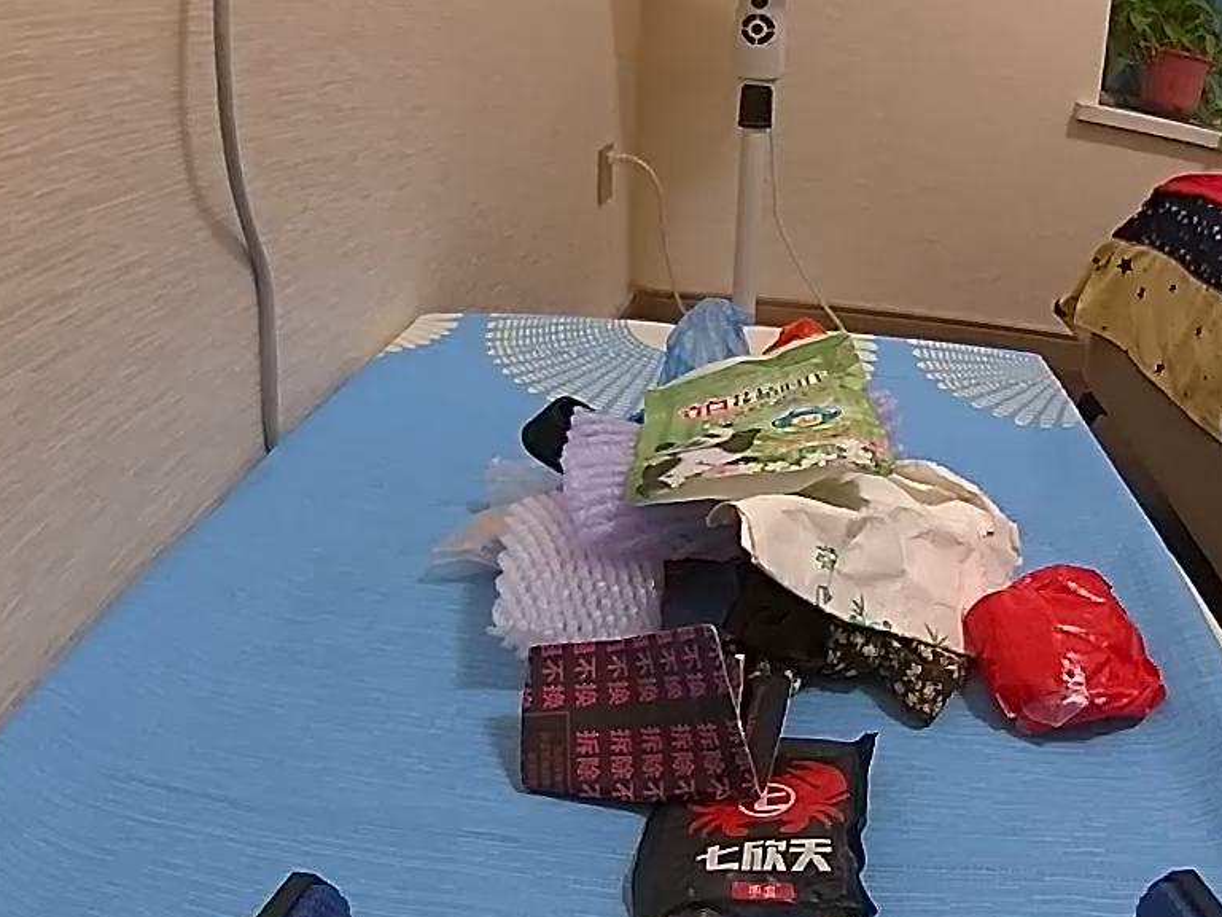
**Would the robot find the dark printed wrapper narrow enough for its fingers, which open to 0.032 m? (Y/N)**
N

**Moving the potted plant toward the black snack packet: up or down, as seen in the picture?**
down

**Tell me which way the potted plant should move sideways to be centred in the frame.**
left

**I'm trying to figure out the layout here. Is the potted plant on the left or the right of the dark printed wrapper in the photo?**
right

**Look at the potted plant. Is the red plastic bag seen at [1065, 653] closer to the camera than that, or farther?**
closer

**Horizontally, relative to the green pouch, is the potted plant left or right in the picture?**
right

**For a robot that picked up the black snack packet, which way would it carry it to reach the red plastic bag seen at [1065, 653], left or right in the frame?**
right

